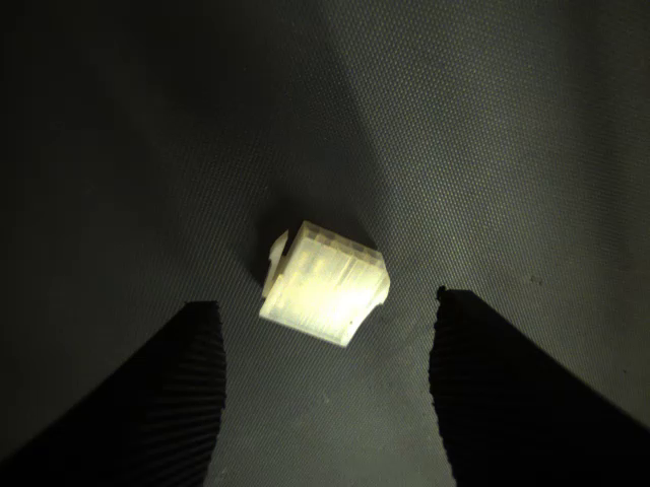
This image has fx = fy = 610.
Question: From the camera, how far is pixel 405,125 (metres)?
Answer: 0.143 metres

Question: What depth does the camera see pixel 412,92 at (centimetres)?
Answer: 14.0 centimetres

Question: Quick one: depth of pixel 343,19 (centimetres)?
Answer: 13.1 centimetres

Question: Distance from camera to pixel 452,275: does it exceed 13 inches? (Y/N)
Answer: N

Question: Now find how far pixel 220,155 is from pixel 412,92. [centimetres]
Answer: 4.6 centimetres

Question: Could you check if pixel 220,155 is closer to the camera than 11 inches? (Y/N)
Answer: Y

